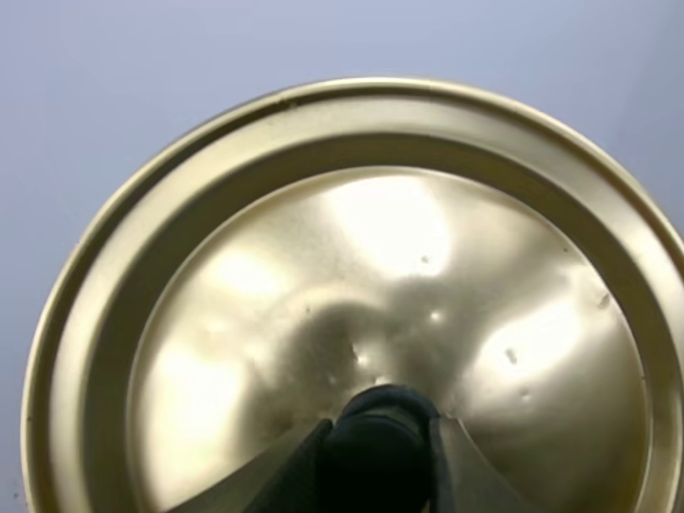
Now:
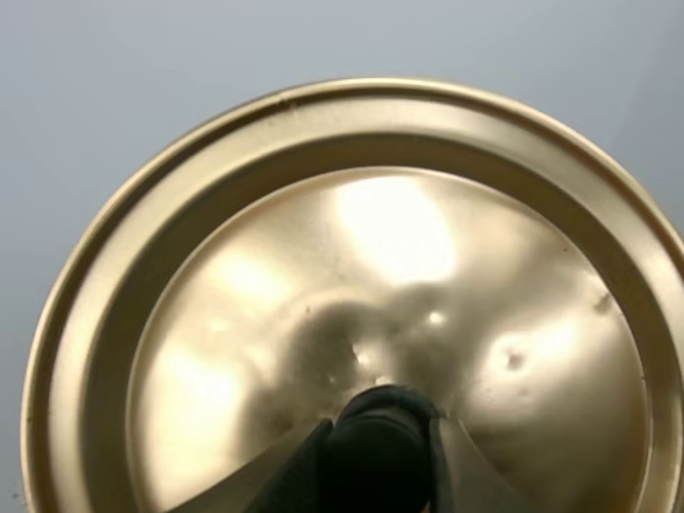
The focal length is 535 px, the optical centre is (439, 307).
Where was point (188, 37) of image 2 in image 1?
[203, 94]
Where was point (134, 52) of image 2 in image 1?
[157, 110]
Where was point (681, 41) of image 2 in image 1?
[659, 77]
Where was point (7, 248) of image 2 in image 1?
[44, 286]
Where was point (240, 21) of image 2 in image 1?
[249, 78]
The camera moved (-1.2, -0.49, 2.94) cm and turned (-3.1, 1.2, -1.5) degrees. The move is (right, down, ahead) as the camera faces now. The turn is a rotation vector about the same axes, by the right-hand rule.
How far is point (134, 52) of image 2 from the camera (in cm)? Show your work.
In image 1: (157, 110)
Lens distortion: small
Corrected for the turn = (157, 110) rotated by (3.1, -1.2, 1.5) degrees = (142, 66)
Parallax in y = 66 - 52 = 14 px
Pixels from centre = 66 - 307 = -241 px
Depth = (focal length * move down - pixels from centre * move ahead) / parallax = (535 * (-0.49) - (-241) * 2.94) / 14 = (-262.15 - (-708.54)) / 14 = 446.39 / 14 = 31.9 cm
